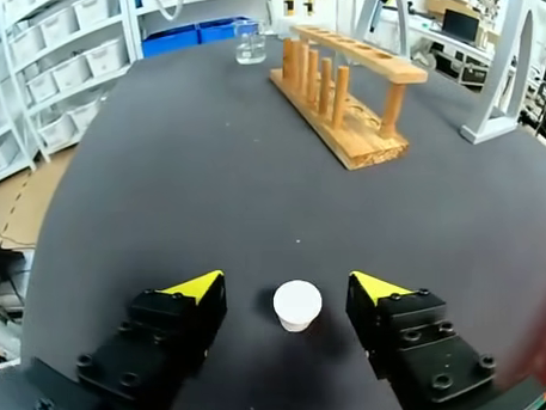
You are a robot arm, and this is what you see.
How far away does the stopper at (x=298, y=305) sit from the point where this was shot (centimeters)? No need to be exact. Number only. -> 10
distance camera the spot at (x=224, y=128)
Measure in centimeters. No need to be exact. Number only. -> 26
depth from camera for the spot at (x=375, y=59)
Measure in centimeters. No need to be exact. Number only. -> 17
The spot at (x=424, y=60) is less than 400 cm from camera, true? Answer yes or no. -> Yes.
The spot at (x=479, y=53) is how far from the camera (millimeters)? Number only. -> 1038
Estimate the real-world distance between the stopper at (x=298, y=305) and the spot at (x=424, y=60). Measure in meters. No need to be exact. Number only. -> 3.18
